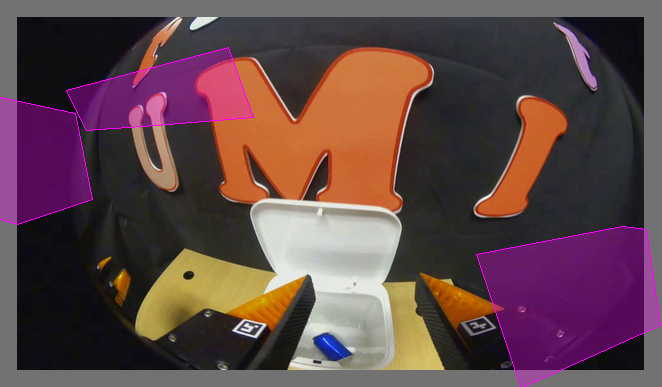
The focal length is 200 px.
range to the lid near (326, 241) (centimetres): 25
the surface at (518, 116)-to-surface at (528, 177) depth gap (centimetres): 6
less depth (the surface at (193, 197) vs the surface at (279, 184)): surface at (279, 184)
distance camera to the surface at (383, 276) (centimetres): 27
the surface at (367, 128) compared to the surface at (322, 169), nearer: surface at (367, 128)
